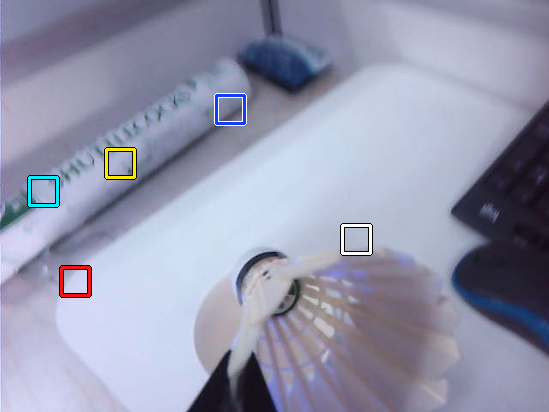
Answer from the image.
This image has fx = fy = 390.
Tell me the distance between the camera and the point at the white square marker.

Roughly 33.4 centimeters.

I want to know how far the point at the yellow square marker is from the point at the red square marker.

Around 15.4 centimeters, point to point.

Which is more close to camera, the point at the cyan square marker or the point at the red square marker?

The point at the red square marker is closer to the camera.

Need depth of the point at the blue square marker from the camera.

54.1 centimeters or so.

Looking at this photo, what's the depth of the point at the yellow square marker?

Depth: 44.5 centimeters.

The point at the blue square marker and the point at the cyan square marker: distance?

My estimate is 25.1 centimeters.

